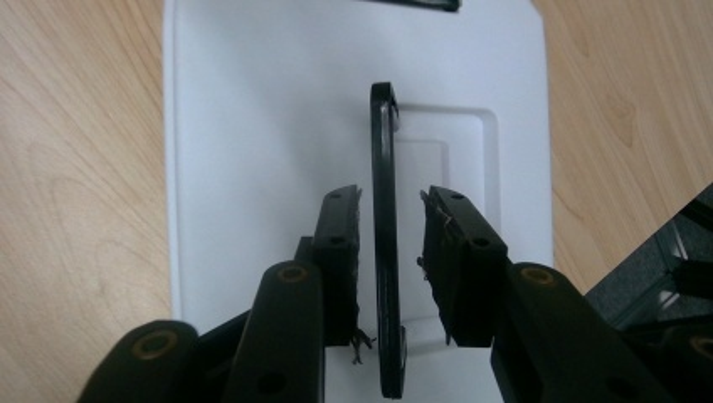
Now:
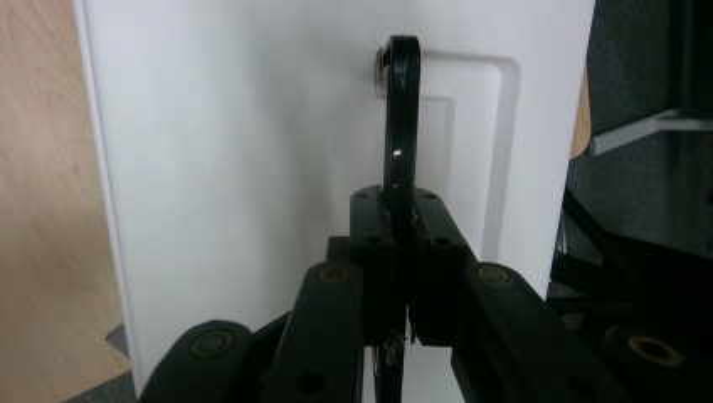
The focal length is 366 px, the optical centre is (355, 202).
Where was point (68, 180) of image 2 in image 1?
[94, 310]
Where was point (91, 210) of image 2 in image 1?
hidden
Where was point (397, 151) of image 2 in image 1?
moved
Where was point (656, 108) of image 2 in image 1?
out of view
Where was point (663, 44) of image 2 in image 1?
out of view
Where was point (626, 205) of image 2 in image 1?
out of view
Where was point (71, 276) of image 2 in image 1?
out of view
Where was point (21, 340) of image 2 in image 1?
out of view
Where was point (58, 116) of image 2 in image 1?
[68, 213]
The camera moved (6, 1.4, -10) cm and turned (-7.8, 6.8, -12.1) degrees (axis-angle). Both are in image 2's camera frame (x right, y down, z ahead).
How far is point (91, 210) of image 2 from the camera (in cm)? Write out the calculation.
In image 1: hidden, so can't triangulate
Depth ≈ 24.6 cm
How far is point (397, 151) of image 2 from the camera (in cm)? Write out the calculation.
In image 1: it moved, so can't triangulate
Depth ≈ 9.0 cm
